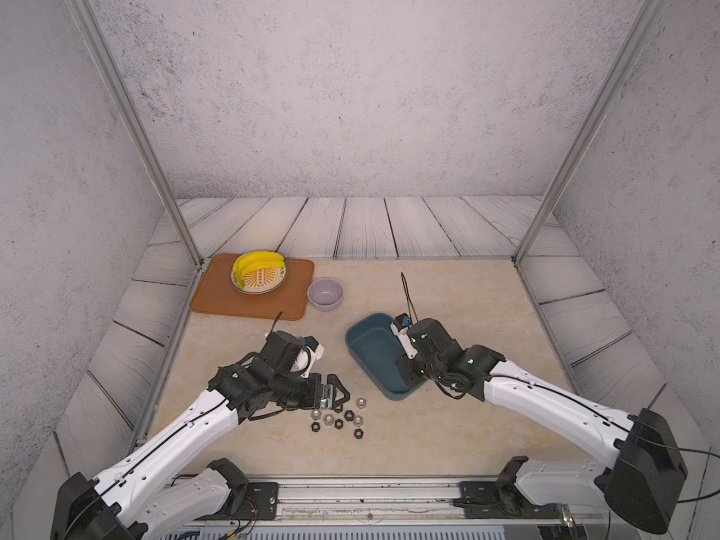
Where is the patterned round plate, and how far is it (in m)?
(262, 281), 1.158 m
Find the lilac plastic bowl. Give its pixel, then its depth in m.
(324, 294), 1.090 m
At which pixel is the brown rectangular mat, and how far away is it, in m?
(215, 292), 1.129 m
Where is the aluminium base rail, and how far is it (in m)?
(301, 501), 0.757 m
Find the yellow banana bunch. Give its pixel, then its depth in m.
(244, 263), 1.151 m
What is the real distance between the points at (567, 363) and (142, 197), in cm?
131.6
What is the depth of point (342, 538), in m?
0.71
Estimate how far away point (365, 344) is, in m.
1.00
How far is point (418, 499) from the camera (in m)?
0.76
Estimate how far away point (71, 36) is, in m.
0.70
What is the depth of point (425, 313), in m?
1.11
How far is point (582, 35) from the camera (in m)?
0.76
